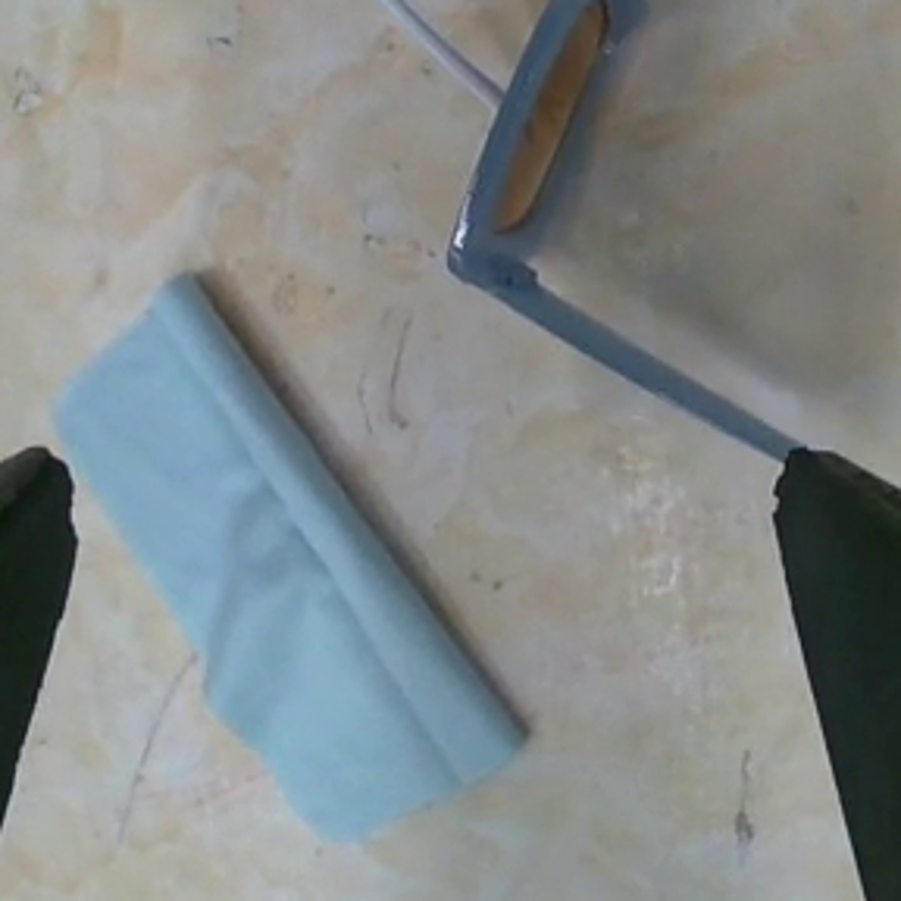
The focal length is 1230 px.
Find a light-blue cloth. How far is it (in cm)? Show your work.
Pixel: (342, 677)
Opposite edges: (103, 355), (429, 802)
Apparent size = √((429 - 103)² + (802 - 355)²) = 553 px
True size ≈ 13.6 cm
Distance = focal length · true size / apparent size = 1230 · 13.6 / 553 = 30.2 cm
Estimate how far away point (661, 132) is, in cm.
26.0
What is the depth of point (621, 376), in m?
0.267
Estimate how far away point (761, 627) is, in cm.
26.3
